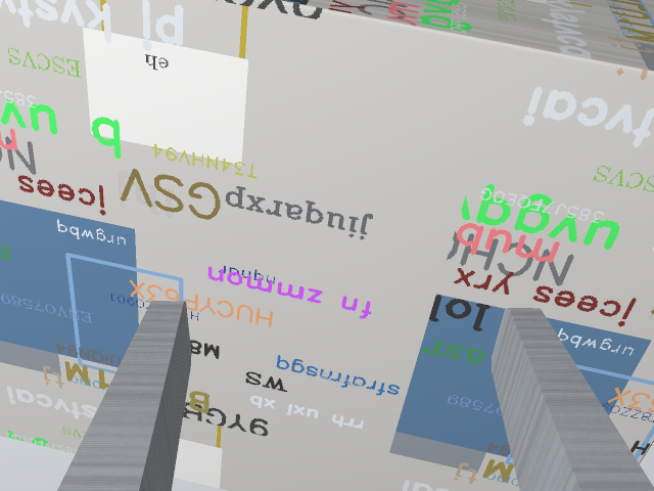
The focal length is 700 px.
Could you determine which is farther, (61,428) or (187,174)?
(61,428)

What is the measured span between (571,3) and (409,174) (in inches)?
2.28

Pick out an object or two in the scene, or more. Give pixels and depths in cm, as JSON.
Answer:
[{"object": "box", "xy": [315, 218], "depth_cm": 16.7}]

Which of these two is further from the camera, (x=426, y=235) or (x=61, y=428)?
(x=61, y=428)

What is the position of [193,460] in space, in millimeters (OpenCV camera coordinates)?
(-44, 71, 231)

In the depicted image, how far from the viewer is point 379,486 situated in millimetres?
222

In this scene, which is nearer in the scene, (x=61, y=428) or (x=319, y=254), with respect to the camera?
(x=319, y=254)

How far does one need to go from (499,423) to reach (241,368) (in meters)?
0.075

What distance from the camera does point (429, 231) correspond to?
0.536ft

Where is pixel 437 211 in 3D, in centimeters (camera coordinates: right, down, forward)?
(2.5, -0.8, 16.0)

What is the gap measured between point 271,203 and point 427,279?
0.043m

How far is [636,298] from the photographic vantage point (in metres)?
0.164

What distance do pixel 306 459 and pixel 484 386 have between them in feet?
0.215

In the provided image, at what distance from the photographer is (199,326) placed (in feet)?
0.639

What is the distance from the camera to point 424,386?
193 millimetres

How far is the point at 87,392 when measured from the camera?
22.0 cm

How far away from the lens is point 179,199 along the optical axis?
0.171 m

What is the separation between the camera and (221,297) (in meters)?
0.187
